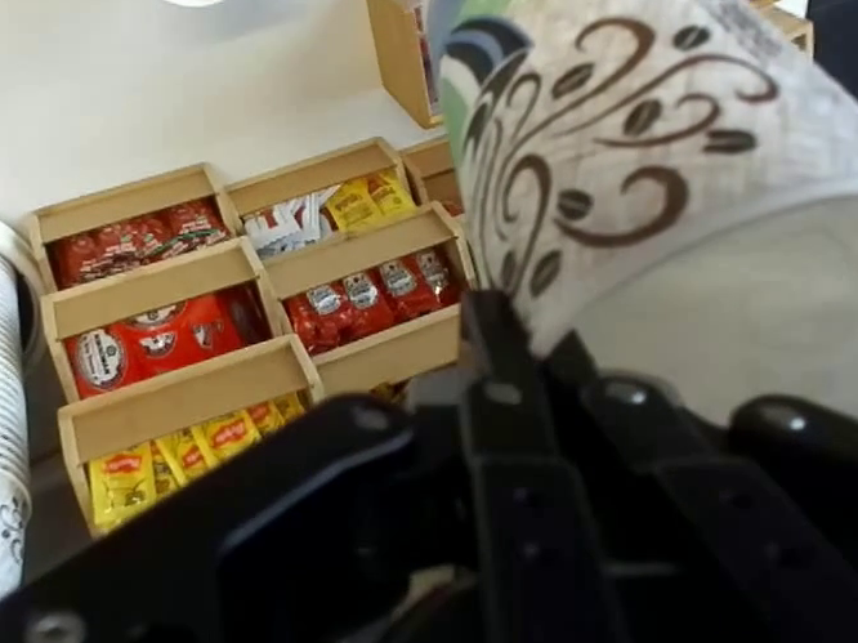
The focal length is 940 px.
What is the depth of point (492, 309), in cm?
15.8
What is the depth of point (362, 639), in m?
0.116
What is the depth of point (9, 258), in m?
0.804
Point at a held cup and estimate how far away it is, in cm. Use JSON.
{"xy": [624, 89], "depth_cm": 14.8}
